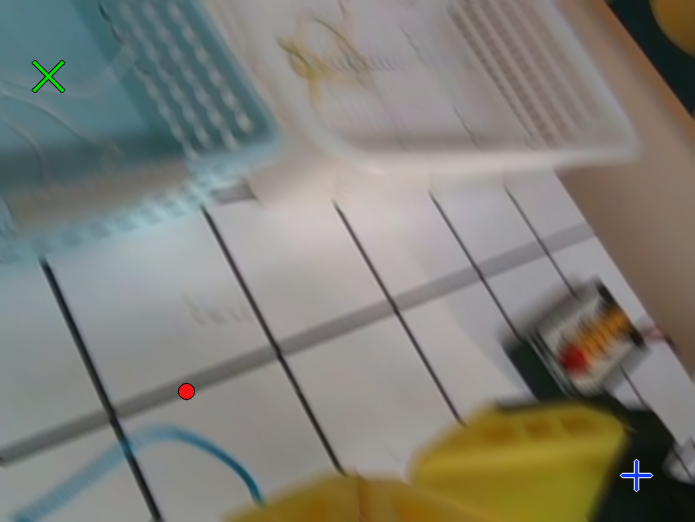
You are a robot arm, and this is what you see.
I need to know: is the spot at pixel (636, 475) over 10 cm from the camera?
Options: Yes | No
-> Yes
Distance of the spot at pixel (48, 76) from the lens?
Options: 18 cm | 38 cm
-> 38 cm
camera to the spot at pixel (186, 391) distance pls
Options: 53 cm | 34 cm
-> 34 cm
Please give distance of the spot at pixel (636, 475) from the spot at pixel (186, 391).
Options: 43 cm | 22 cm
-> 22 cm
